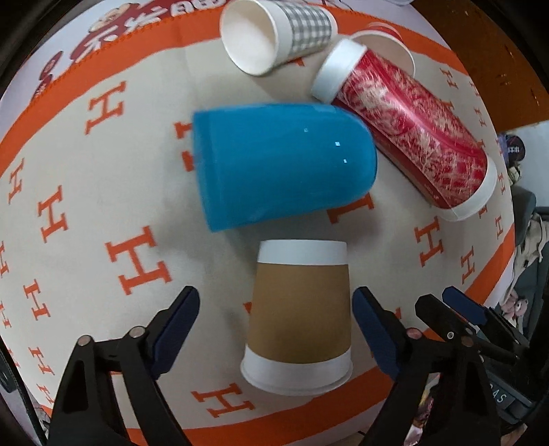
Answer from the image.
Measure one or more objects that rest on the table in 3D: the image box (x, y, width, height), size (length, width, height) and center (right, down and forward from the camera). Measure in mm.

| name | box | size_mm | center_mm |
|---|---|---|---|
| blue plastic cup | [193, 104, 184, 128] | [109, 65, 67] | [9, -37, 136] |
| brown paper cup | [241, 240, 111, 156] | [87, 65, 78] | [10, 54, 129] |

